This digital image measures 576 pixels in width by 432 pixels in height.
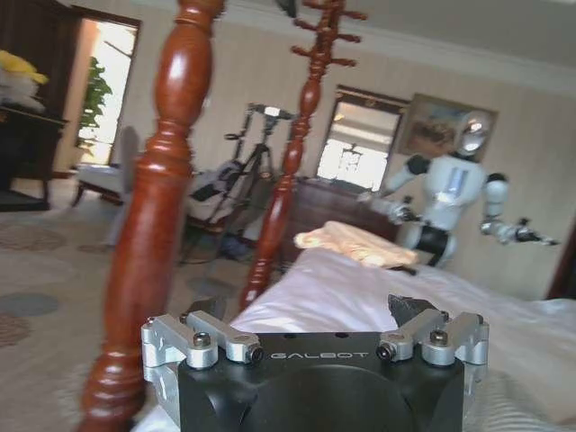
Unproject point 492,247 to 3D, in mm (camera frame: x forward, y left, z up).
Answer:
(3484, -2011, -271)

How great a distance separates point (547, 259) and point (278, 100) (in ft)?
10.209

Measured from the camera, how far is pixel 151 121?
4106 millimetres

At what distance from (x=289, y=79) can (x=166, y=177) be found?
11.594ft

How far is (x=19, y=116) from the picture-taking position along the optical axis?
2594mm

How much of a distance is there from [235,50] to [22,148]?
2235 mm

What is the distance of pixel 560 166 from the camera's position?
3.321 m

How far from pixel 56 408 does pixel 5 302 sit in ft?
2.400

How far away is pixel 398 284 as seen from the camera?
1.126 metres

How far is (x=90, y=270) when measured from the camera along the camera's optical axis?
6.861 ft

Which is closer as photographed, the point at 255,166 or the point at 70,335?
the point at 70,335

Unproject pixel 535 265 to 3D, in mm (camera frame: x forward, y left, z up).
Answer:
(3410, -2392, -432)

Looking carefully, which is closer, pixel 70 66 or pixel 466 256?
pixel 466 256

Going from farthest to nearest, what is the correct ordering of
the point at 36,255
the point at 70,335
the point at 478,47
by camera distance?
the point at 478,47, the point at 36,255, the point at 70,335

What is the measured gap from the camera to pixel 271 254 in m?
1.421

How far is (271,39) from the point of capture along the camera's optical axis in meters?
3.727

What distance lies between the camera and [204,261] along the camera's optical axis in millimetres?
2925

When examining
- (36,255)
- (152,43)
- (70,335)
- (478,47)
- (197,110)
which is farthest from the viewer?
(152,43)

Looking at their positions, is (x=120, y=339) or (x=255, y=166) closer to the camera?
(x=120, y=339)

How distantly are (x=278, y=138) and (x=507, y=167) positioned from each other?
7.488 ft

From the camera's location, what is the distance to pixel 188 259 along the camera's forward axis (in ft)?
9.348

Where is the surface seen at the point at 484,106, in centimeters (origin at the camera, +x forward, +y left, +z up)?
(343.7, -190.7, 111.5)

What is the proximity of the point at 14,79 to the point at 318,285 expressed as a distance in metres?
3.037
